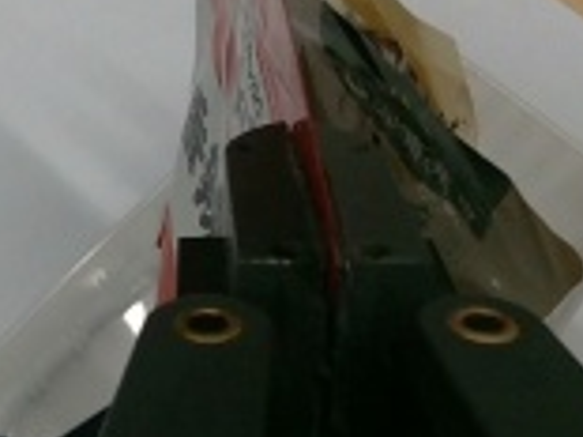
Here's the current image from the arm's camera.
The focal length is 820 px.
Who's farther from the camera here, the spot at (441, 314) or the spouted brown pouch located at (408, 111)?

spouted brown pouch located at (408, 111)

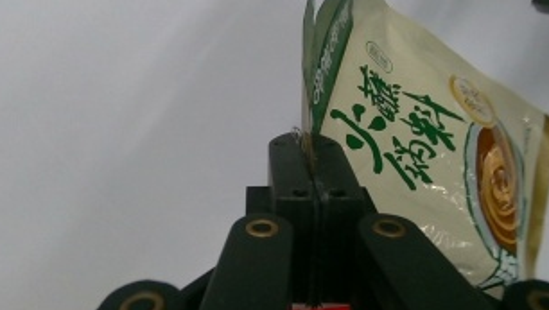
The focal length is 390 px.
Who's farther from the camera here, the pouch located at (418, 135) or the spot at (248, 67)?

spot at (248, 67)

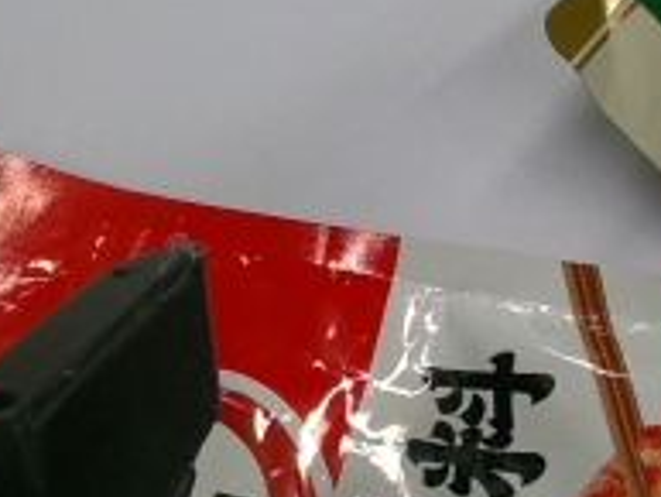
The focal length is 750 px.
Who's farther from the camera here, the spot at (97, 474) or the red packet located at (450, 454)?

red packet located at (450, 454)

